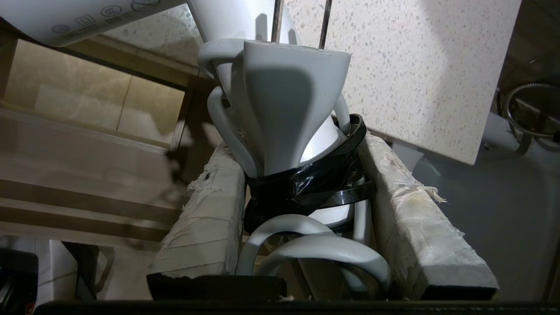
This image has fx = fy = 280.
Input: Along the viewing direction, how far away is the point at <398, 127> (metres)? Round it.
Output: That's 0.34m.
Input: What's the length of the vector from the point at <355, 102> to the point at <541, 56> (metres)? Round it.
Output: Close to 0.72m.
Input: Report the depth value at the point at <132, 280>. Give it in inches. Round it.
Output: Maybe 40in.
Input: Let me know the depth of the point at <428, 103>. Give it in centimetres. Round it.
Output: Approximately 35cm.
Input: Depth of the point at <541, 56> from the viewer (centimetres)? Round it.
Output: Close to 70cm.
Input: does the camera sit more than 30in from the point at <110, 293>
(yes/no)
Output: Yes
